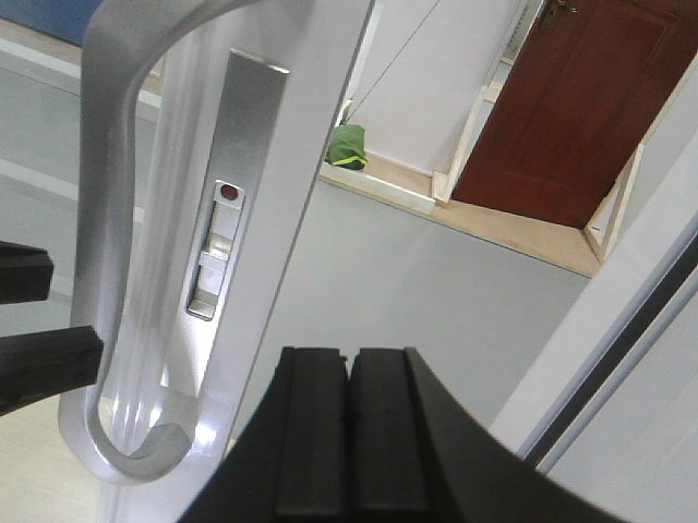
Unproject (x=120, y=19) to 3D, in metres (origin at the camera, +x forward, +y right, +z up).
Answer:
(0.200, -0.083, 0.082)

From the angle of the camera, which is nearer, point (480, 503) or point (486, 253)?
point (480, 503)

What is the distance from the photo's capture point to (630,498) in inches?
13.45

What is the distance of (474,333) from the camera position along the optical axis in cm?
192.0

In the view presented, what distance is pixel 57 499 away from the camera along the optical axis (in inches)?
40.48

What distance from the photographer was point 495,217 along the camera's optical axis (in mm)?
2774

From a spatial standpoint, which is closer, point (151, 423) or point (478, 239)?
point (151, 423)

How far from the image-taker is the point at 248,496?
72 millimetres

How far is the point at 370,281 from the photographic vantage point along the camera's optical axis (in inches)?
78.42

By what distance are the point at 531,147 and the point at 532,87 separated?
0.300 m

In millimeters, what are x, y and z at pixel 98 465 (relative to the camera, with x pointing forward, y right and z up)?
(313, -142, -128)

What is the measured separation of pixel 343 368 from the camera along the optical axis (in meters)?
0.103

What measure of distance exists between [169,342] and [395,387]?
265mm

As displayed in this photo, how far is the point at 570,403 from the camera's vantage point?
0.328m

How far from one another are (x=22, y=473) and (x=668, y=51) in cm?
287.8

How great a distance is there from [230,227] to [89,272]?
0.072 metres

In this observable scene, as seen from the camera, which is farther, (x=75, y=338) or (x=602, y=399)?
(x=602, y=399)
